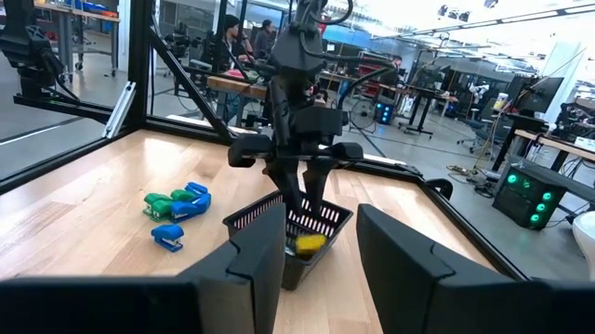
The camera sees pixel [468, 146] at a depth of 459.9 cm.
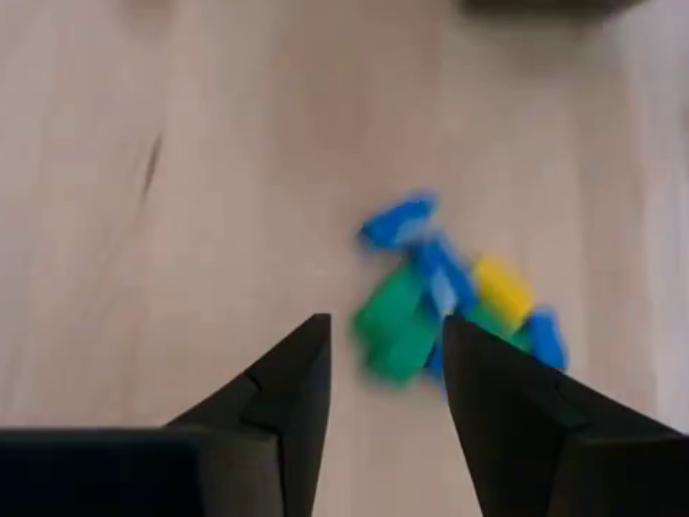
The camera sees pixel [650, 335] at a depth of 28.3 cm.
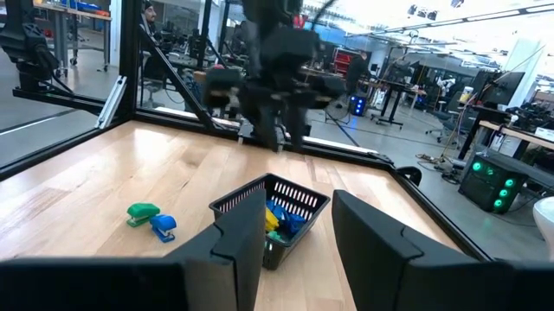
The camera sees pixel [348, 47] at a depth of 453.2 cm.
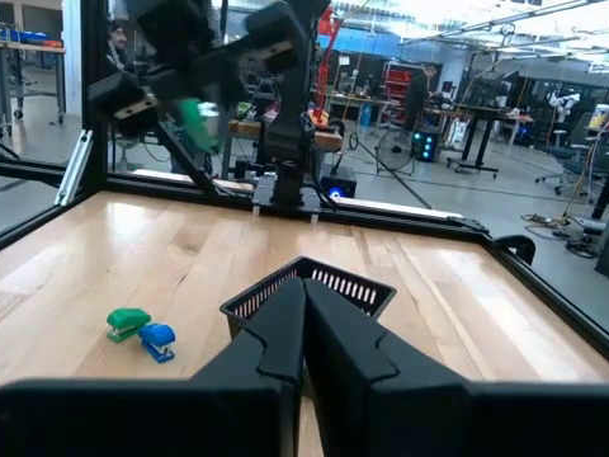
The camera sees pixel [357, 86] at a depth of 455.8 cm.
